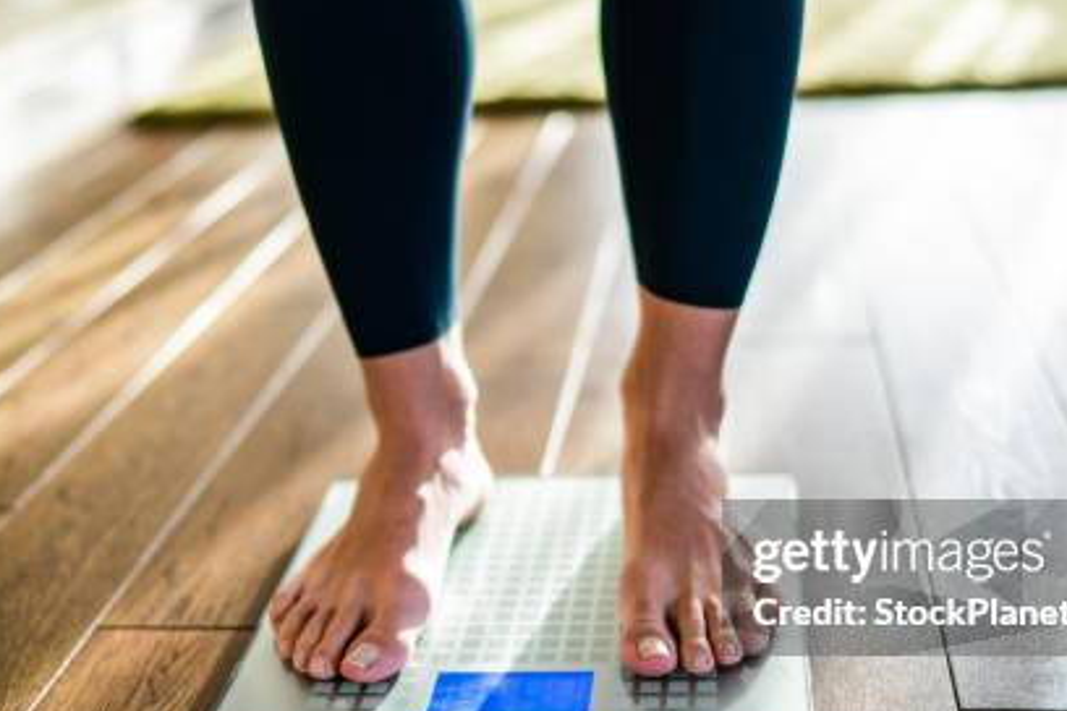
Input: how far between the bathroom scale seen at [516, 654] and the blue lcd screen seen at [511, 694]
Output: approximately 34 millimetres
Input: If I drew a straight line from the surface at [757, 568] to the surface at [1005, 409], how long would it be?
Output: approximately 270 millimetres
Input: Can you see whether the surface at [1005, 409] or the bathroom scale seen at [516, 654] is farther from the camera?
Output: the surface at [1005, 409]
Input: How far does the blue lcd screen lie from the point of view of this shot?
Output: approximately 1114 millimetres
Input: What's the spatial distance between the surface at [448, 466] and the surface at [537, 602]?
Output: approximately 103 millimetres
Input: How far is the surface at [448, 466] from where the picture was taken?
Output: approximately 1236 millimetres
